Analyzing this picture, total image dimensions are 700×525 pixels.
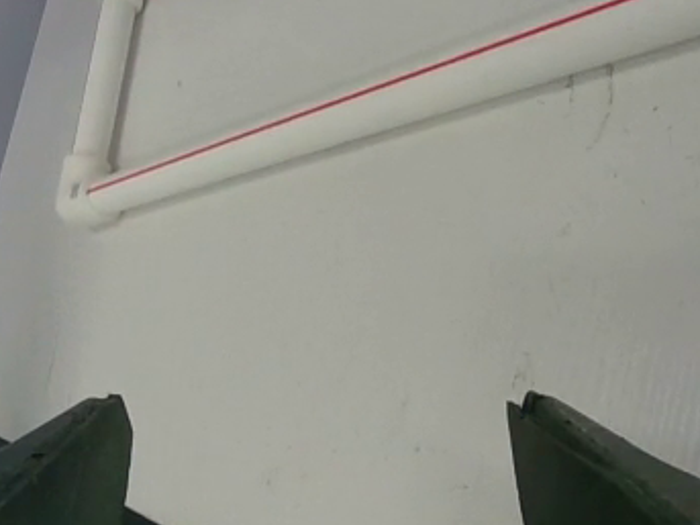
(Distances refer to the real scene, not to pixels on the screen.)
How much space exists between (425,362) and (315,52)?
0.20 meters

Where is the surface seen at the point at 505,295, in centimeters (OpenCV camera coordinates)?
(6.0, 1.3, 31.2)

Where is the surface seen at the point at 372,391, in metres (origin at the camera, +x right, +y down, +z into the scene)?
(0.010, 0.056, 0.345)

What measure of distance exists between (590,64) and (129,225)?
0.33m

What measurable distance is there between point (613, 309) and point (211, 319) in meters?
0.23

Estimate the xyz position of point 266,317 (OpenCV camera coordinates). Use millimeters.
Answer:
(-43, 29, 409)

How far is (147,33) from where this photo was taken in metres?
0.58

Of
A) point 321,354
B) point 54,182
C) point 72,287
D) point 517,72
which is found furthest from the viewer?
point 54,182

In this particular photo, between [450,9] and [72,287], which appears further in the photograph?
[72,287]

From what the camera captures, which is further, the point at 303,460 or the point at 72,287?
the point at 72,287

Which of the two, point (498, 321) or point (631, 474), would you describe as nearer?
point (631, 474)

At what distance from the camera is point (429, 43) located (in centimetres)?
37.9

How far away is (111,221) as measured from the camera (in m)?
0.55

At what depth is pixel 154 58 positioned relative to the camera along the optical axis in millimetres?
569

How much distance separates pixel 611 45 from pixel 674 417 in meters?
0.14

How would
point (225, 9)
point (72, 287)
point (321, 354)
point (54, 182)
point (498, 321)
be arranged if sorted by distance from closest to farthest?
point (498, 321), point (321, 354), point (225, 9), point (72, 287), point (54, 182)

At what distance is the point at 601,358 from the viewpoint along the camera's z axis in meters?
0.28

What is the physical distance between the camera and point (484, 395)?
0.30 metres

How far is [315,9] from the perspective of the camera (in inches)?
17.64

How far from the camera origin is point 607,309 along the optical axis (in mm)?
281

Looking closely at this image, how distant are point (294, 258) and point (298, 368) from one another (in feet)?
0.19

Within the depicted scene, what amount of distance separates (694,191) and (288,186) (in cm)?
21.4

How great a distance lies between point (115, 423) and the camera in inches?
5.35
